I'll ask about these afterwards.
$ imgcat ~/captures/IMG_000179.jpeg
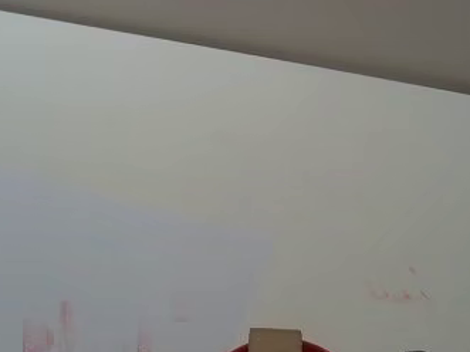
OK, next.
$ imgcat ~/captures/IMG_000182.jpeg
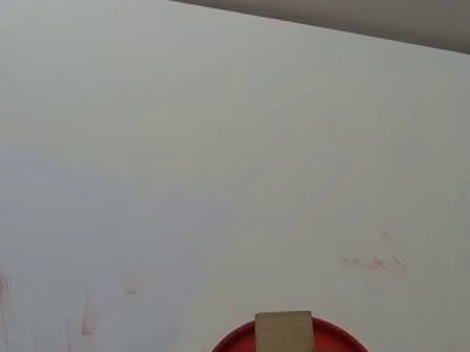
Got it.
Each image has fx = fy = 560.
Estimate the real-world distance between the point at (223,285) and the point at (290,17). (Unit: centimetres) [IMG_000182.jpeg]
23.5
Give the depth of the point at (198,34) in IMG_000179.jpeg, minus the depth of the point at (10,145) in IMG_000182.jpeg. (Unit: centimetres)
15.7
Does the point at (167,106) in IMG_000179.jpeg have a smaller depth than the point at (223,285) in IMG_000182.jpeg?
nope
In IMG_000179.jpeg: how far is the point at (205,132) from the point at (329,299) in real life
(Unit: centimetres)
13.9
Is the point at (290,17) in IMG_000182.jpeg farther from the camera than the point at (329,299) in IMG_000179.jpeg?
yep
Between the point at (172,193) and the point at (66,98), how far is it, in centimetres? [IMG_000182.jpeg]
9.2
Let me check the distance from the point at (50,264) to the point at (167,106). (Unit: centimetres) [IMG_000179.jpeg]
13.8
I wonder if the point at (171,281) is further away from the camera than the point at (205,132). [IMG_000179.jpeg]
nope
